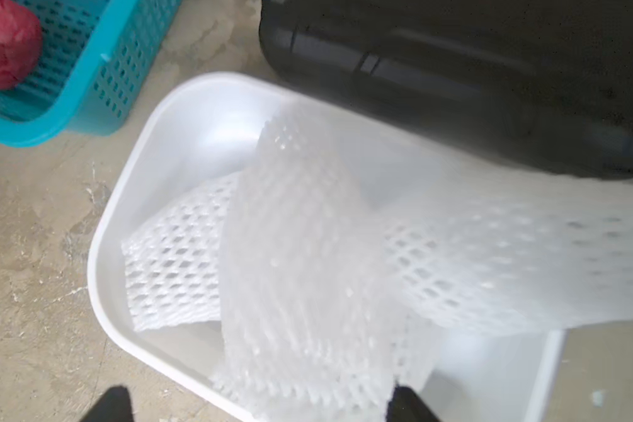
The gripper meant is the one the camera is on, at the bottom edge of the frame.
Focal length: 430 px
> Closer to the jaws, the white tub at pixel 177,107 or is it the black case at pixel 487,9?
white tub
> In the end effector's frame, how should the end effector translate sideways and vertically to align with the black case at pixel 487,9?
13.0 cm right, 5.6 cm up
